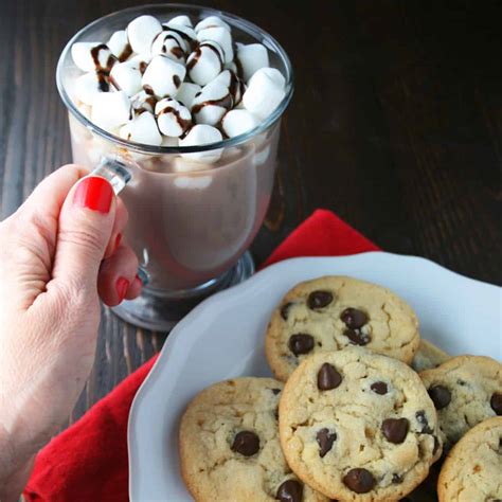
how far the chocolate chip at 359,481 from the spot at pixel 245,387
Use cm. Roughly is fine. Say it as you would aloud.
Seven centimetres

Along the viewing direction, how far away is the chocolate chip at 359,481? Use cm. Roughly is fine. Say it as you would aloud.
Forty-three centimetres

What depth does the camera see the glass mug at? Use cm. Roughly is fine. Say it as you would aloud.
Forty-seven centimetres

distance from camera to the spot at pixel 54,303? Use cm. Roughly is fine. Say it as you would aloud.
Forty-one centimetres

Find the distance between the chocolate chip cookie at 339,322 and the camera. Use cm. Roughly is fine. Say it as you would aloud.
Forty-nine centimetres

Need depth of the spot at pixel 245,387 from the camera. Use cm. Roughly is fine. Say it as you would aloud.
Forty-seven centimetres

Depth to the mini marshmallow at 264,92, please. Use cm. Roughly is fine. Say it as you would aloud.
Forty-six centimetres

